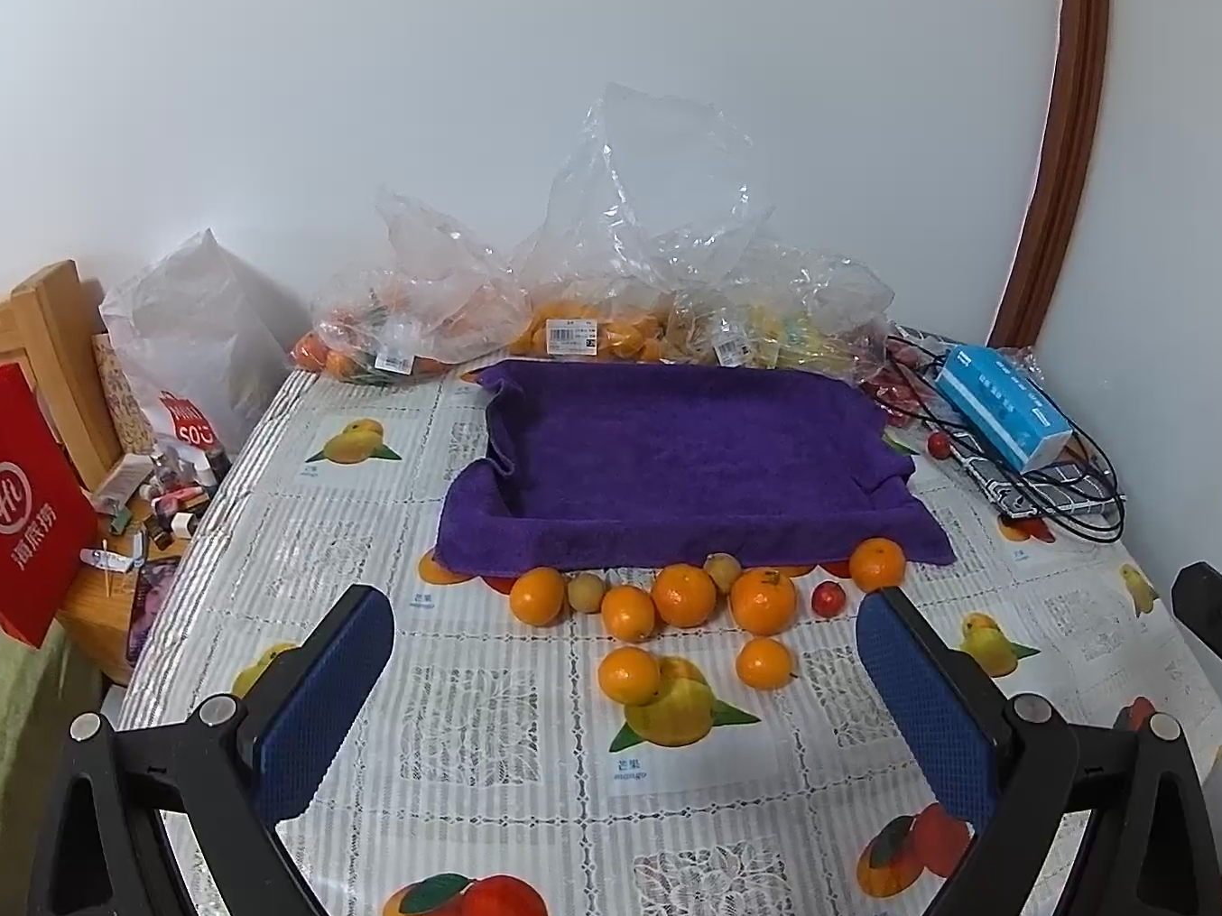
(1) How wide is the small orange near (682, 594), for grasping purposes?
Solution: 4.1cm
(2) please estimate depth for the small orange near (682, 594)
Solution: 32.8cm
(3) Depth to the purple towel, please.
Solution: 45.6cm
